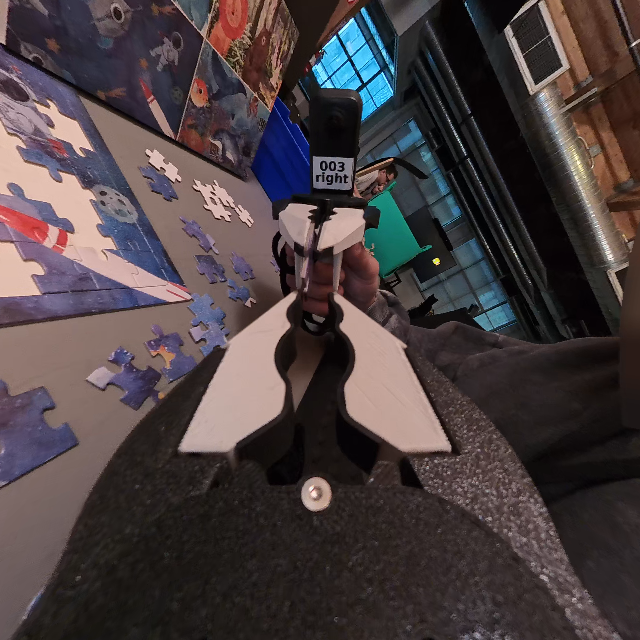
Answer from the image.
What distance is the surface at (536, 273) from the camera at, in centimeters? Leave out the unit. 436.5
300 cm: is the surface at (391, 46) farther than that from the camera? yes
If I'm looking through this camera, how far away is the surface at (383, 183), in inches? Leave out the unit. 95.5
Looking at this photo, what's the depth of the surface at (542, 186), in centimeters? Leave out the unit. 361.5
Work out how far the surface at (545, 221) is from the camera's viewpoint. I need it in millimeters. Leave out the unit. 3820
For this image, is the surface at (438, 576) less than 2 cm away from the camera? no
